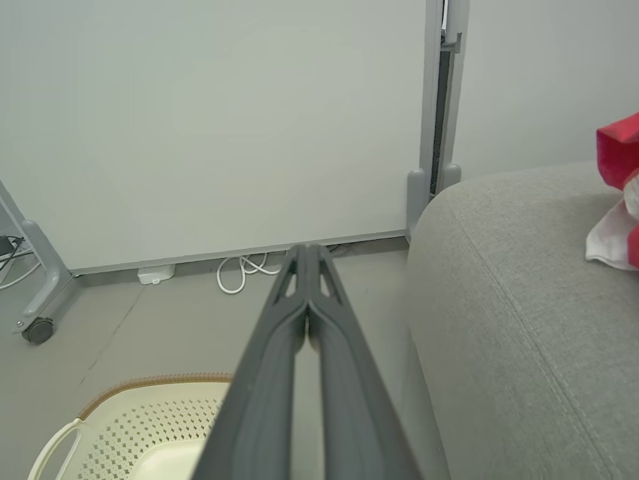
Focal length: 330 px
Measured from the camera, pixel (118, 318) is 32.0 in away.
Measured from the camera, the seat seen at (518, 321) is 10.4 in away.
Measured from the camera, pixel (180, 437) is 20.7 in away.
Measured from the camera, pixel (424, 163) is 29.5 in away.
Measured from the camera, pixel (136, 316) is 32.0 in away.
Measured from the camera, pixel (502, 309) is 11.1 in away.
